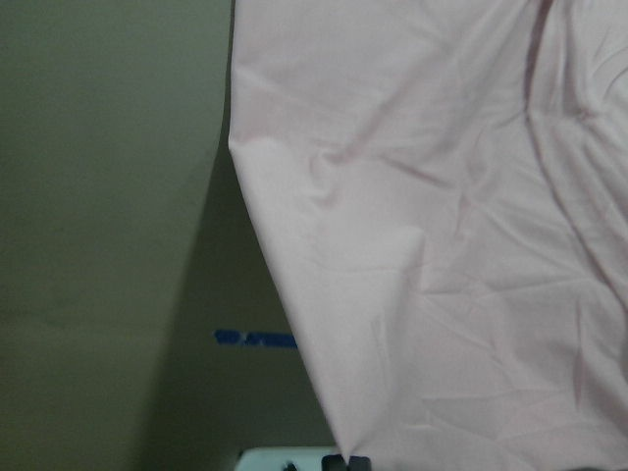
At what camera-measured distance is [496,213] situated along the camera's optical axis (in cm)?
36.5

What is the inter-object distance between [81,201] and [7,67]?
0.315 ft

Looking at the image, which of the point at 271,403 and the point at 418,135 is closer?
the point at 271,403

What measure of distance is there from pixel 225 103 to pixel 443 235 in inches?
7.45

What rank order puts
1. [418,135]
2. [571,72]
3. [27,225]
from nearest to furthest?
[27,225]
[418,135]
[571,72]

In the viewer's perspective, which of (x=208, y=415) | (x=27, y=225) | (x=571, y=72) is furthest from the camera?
(x=571, y=72)

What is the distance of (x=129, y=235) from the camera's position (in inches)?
12.09

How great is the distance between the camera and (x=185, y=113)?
0.313 meters

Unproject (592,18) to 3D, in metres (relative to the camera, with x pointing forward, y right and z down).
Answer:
(0.384, 0.235, -0.186)

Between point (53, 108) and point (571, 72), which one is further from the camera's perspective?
point (571, 72)

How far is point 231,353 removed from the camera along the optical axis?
12.69 inches

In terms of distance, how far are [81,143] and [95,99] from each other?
0.101ft

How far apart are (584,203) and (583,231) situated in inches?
0.90

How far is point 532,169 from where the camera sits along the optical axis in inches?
14.79

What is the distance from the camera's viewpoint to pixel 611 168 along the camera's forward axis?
376 millimetres

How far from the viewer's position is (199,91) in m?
0.315

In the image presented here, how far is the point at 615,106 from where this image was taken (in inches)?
15.04

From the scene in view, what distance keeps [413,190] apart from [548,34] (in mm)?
179

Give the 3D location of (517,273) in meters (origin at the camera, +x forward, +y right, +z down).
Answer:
(0.365, 0.162, 0.028)

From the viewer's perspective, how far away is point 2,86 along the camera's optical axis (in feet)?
0.948

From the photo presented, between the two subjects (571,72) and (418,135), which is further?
(571,72)

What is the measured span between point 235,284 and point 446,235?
165 mm

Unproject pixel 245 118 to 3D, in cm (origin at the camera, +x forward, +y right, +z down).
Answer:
(31.5, -4.7, -8.3)
